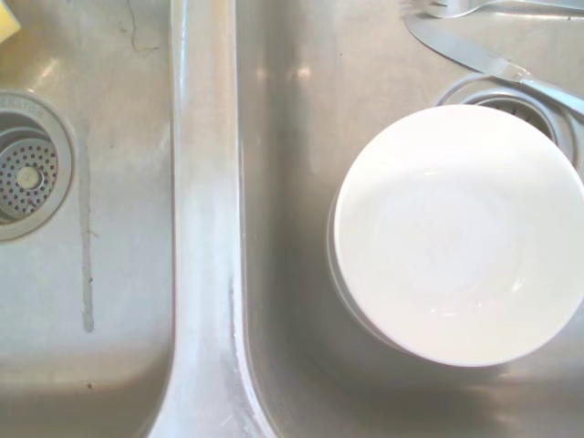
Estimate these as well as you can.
1. Give a pixel on a white bowl, and its distance along the optical axis in cm. Write "n/a" for anything that's not in the picture.
456,233, 34.1cm
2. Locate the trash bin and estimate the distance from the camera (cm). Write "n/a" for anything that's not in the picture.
n/a
3. Give me the depth of the divider. Write "n/a" for anything that's not in the picture.
Depth: 22.7cm.
